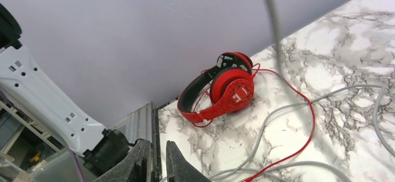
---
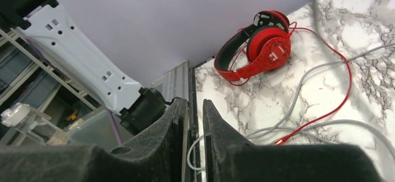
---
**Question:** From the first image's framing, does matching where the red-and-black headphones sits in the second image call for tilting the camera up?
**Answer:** no

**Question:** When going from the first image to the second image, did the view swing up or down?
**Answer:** down

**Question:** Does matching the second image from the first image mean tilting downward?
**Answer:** yes

